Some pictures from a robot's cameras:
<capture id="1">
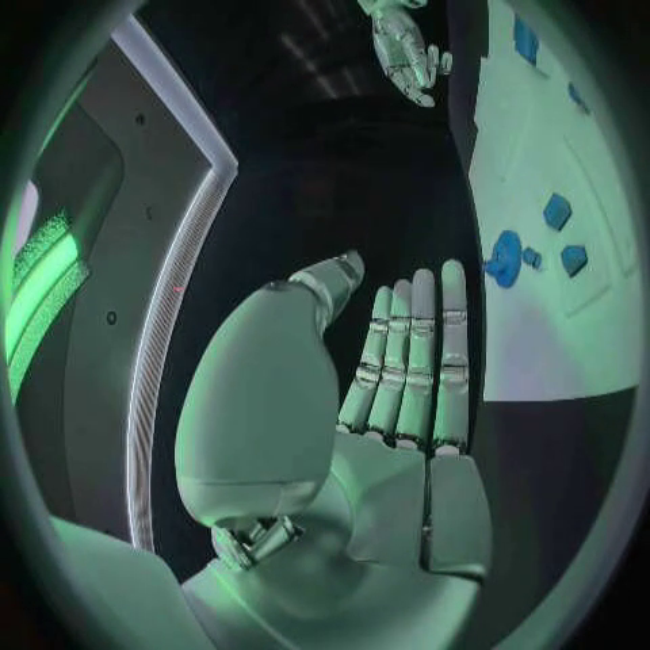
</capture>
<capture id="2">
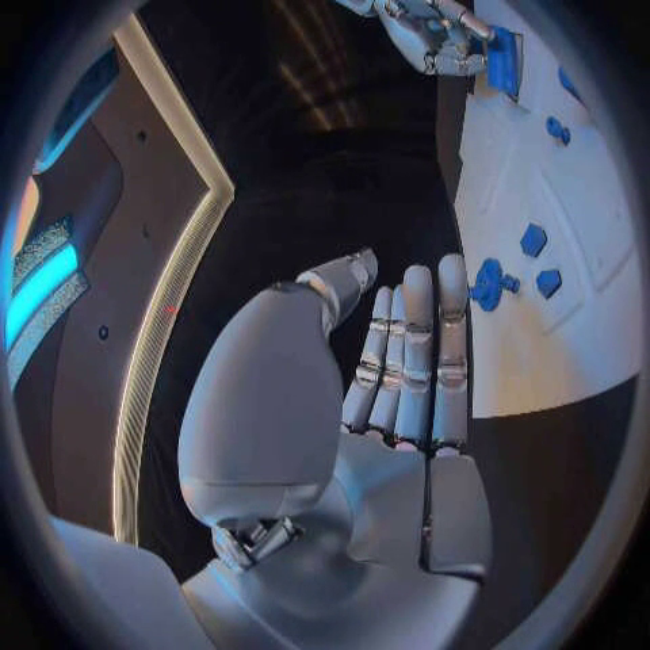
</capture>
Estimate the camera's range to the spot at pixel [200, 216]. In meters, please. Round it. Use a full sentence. The distance from the camera to the spot at pixel [200, 216] comes out to 1.35 metres.
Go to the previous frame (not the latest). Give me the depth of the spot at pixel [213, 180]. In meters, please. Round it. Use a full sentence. Judging by eye, the spot at pixel [213, 180] is 1.33 metres from the camera.
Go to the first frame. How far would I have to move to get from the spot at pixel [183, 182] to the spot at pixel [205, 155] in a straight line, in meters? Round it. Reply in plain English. Straight-line distance, the spot at pixel [183, 182] to the spot at pixel [205, 155]: 0.30 metres.
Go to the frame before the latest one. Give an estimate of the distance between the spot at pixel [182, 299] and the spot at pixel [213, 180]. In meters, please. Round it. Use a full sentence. The distance separating the spot at pixel [182, 299] and the spot at pixel [213, 180] is roughly 0.95 metres.
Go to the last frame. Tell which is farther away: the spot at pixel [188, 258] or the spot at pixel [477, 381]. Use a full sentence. Between the spot at pixel [477, 381] and the spot at pixel [188, 258], the one that lies farther from the camera is the spot at pixel [188, 258].
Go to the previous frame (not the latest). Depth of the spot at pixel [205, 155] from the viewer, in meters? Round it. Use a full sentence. The depth of the spot at pixel [205, 155] is 1.19 metres.
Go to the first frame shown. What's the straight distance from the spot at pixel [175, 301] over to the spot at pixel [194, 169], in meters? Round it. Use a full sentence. Going straight from the spot at pixel [175, 301] to the spot at pixel [194, 169] covers 0.97 metres.
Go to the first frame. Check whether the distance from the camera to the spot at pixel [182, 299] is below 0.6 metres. no
